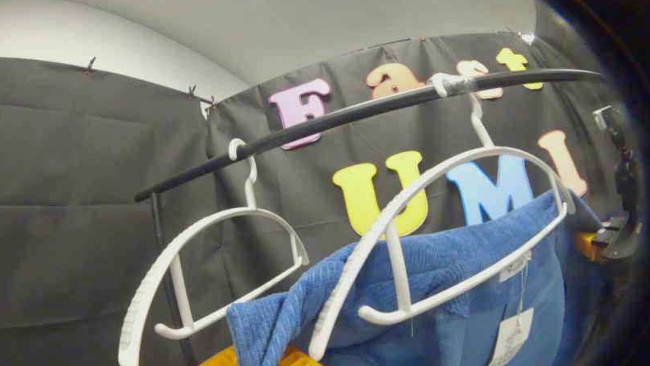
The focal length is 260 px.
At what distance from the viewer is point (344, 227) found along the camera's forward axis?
2.916 ft

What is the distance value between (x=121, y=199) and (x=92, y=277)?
333 millimetres

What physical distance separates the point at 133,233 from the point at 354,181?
0.80 metres

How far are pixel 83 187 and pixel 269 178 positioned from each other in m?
0.72

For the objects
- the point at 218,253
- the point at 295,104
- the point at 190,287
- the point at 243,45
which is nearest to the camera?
the point at 190,287

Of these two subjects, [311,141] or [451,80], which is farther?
[311,141]

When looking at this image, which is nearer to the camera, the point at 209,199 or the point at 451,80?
the point at 451,80

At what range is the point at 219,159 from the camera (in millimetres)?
309

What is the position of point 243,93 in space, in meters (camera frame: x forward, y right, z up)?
(1.275, -0.410, 0.561)

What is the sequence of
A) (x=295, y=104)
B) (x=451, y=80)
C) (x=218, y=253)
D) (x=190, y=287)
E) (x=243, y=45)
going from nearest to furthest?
(x=451, y=80), (x=190, y=287), (x=218, y=253), (x=295, y=104), (x=243, y=45)

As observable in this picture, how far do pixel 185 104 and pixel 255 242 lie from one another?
0.94 metres

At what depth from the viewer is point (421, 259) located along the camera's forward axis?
0.17 metres

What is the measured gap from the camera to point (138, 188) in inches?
30.32

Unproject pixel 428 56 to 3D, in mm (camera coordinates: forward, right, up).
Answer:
(1037, 545, 686)

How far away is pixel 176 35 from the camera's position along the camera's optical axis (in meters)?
1.82

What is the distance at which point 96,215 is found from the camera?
57.9cm

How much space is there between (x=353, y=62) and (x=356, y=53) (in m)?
0.08

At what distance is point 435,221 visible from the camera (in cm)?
84.4

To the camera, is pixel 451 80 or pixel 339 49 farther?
pixel 339 49

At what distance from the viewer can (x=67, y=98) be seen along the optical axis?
58.6 cm

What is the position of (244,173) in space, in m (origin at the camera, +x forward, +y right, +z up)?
(1.065, -0.343, 0.048)

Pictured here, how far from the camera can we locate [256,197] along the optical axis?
3.338 ft

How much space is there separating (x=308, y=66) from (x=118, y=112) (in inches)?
37.17
